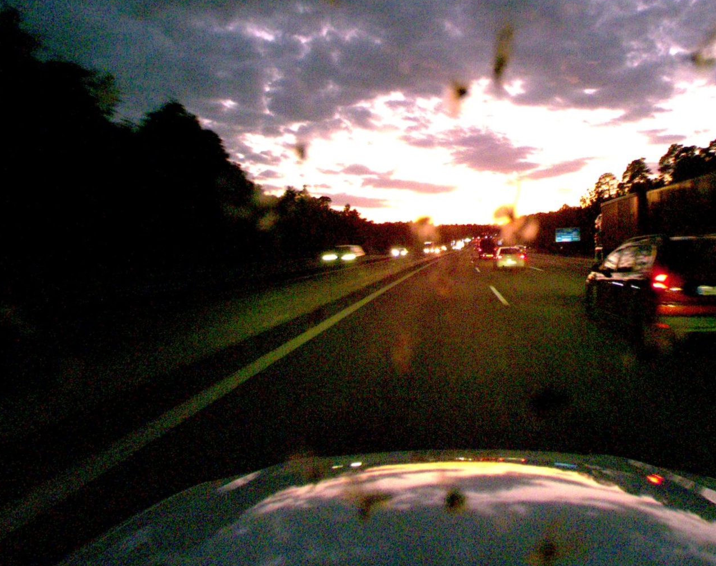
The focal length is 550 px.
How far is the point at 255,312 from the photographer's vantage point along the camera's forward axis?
1056 cm

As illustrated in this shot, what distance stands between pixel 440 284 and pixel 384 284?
7.66ft

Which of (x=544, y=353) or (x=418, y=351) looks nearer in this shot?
(x=544, y=353)

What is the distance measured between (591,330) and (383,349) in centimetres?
390

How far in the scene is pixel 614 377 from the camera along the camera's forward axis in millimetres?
6006

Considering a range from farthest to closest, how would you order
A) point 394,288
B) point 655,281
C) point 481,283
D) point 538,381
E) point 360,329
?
point 481,283
point 394,288
point 360,329
point 655,281
point 538,381

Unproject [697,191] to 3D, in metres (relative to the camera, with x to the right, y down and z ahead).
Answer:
(12.29, -3.22, 18.16)

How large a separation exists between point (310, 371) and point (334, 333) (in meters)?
3.08

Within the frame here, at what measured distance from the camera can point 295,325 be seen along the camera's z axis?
11.5 metres

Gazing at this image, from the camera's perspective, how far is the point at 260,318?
1071 centimetres

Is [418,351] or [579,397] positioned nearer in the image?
[579,397]

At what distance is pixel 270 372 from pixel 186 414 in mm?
1705

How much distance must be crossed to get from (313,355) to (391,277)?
20388 mm

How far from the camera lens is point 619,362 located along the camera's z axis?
6819 mm

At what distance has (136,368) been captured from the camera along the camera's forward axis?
267 inches

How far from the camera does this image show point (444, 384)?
623cm

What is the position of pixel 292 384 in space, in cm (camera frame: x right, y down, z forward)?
(-71, 112, 649)

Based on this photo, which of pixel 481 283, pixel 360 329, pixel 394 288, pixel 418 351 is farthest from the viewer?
pixel 481 283

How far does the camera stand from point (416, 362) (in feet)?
24.1

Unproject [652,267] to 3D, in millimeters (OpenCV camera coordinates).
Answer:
(4174, -195, 7270)

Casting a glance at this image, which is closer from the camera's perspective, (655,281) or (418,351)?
(655,281)

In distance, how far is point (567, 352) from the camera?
297 inches

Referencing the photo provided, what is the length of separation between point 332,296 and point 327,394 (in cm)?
1005
